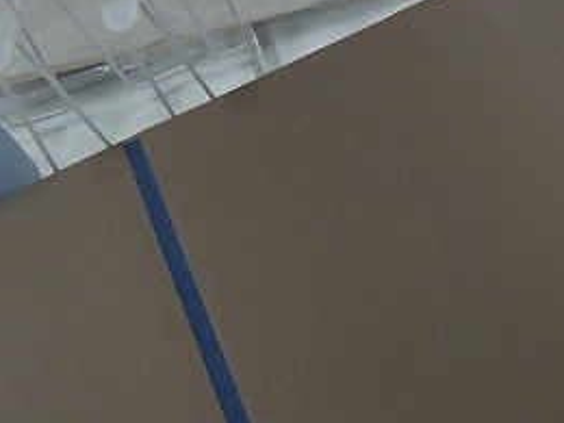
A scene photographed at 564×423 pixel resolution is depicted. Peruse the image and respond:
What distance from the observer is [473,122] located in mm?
523

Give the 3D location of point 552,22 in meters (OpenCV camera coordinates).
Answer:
(0.146, -0.103, 0.540)

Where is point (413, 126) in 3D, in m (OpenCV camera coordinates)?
(0.069, -0.045, 0.531)

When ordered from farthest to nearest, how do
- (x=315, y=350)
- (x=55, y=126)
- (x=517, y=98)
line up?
(x=55, y=126) > (x=517, y=98) > (x=315, y=350)

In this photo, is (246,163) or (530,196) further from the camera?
(246,163)

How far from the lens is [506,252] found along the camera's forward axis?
482 millimetres

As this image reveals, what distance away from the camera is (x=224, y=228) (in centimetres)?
53.1

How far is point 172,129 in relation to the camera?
572 millimetres

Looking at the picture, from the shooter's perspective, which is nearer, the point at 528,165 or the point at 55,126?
the point at 528,165

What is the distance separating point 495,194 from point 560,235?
0.04m

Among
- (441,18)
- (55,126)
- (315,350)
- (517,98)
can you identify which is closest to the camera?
(315,350)

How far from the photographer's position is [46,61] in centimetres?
72.4

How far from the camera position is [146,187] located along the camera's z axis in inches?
21.94

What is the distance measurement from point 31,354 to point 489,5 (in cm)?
30.6

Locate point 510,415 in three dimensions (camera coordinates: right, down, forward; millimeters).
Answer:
(103, 92, 443)

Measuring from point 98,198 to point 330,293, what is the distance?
0.15m

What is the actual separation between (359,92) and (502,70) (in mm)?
78

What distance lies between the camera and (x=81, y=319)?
530 millimetres

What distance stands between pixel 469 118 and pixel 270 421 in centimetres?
18.8

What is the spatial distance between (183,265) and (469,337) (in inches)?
6.07

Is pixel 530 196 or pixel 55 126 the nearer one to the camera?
pixel 530 196

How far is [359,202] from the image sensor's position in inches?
20.37

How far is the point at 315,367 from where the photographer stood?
48.0cm
